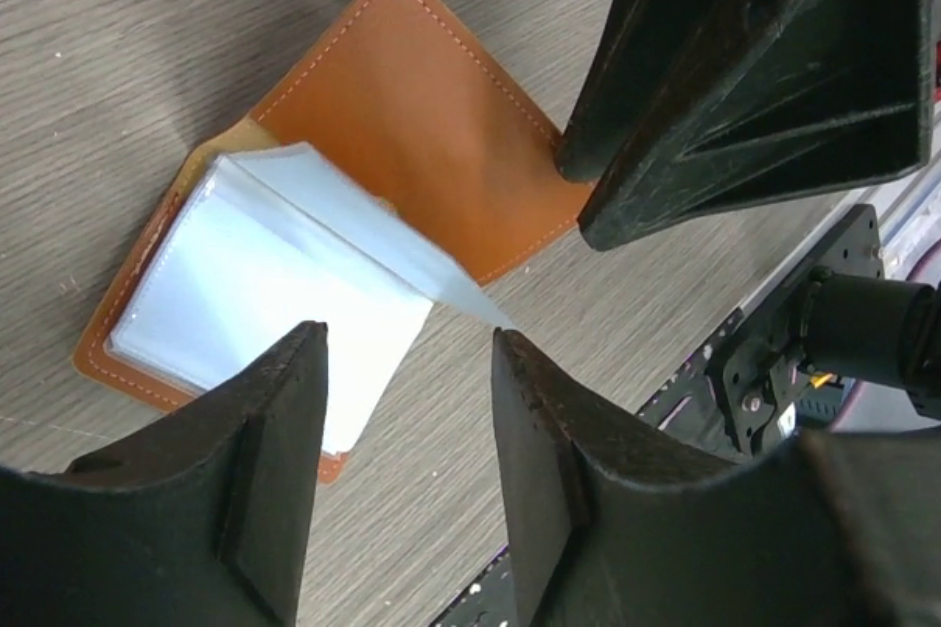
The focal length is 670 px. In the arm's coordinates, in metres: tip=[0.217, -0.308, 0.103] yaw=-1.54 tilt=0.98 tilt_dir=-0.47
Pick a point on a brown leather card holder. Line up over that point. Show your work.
Brown leather card holder: at (420, 129)
Going straight down, the gripper lands at: (271, 304)
Error right in the picture ≈ 0.031 m
Error up in the picture ≈ 0.052 m
Picture right, in the arm's axes = (cos(yaw), sin(yaw)) = (cos(-1.54), sin(-1.54)) = (0.031, -1.000)
Picture up, in the arm's axes = (-sin(yaw), cos(yaw)) = (1.000, 0.031)
Move = error right * picture right + error up * picture up = 0.031 * (0.031, -1.000) + 0.052 * (1.000, 0.031) = (0.053, -0.029) m
Goal = tip + move = (0.217, -0.308) + (0.053, -0.029) = (0.270, -0.337) m
Length of the move = sqrt(0.053^2 + (-0.029)^2) = 0.060 m
Already lined up (within 0.02 m)? 0.060 >= 0.02, so no
